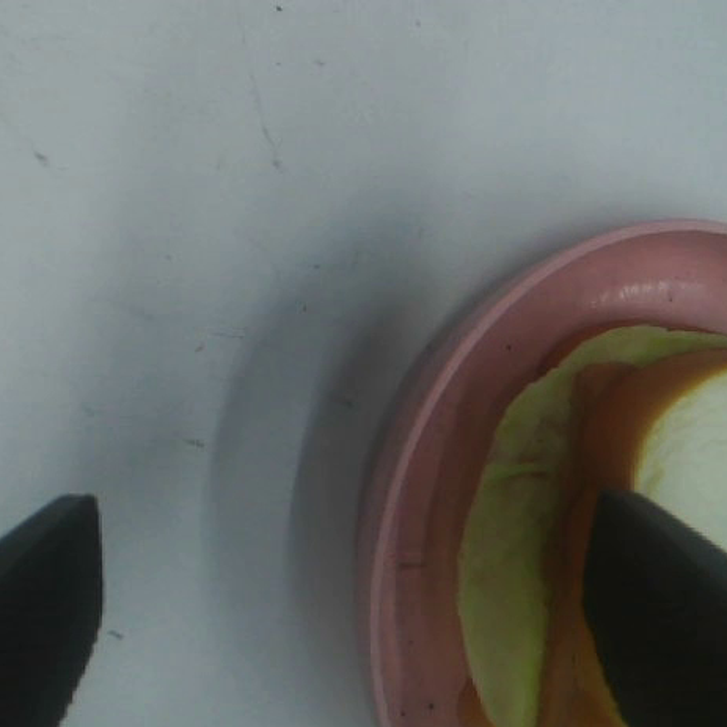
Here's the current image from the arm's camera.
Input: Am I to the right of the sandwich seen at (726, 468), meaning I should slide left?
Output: no
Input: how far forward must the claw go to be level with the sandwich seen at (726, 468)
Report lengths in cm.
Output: 8.1 centimetres
